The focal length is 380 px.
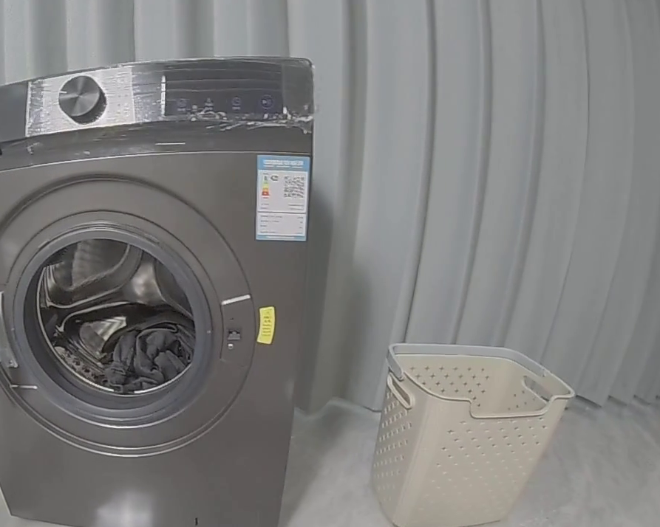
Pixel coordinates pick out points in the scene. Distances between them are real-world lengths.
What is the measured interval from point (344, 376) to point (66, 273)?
0.897 metres

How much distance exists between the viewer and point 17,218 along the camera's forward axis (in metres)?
0.434

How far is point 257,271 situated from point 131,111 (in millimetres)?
266

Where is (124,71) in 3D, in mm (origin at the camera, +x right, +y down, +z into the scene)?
(-238, -262, 440)

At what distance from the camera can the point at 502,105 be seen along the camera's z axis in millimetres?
1166

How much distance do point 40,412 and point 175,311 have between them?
0.348 metres

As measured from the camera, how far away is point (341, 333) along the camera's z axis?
47.09 inches

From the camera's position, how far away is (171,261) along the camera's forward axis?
495 millimetres

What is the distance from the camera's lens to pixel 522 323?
1.332 meters

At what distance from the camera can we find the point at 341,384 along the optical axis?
1.255 meters

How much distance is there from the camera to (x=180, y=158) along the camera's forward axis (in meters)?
0.472

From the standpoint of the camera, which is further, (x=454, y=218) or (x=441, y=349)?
(x=454, y=218)

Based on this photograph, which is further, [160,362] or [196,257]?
[160,362]

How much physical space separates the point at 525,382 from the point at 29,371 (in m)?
1.074

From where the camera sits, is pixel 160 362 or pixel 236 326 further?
pixel 160 362

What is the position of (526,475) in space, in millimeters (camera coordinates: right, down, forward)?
(474, 433, 779)

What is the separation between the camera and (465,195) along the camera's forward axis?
3.891 feet
